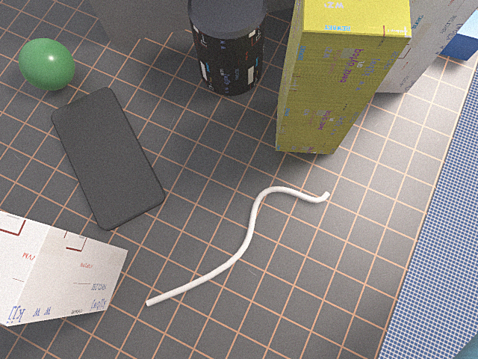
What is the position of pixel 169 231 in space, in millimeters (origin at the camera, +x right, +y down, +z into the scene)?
(-74, 55, 387)

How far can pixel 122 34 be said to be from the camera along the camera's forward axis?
441 millimetres

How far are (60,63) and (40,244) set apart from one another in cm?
25.1

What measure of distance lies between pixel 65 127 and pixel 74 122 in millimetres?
11

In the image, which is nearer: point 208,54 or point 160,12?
point 208,54

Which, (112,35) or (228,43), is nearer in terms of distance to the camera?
(228,43)

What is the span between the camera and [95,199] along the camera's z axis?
15.35 inches

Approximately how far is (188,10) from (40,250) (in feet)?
0.79

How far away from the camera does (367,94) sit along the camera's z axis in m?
0.28

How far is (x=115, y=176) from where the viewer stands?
397mm

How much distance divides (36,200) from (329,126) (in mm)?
319

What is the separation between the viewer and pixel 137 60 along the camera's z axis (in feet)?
1.47

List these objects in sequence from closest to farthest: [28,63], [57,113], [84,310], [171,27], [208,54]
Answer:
[84,310] < [208,54] < [28,63] < [57,113] < [171,27]

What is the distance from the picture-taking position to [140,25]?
434mm

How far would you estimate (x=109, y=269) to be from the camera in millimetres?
344

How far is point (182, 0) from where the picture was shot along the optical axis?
41.3 cm

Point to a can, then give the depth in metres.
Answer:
[228,43], 0.334 metres

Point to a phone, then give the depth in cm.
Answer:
(107, 158), 40.3 cm

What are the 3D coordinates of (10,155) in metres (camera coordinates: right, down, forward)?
(-0.259, -0.028, 0.414)
